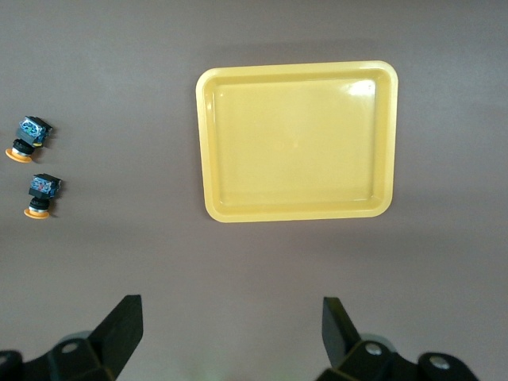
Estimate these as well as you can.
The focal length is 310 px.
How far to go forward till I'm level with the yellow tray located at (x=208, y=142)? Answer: 379 mm
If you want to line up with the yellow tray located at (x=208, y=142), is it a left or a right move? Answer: Left
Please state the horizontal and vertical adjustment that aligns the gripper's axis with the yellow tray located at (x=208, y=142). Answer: Left by 67 mm, then up by 101 mm
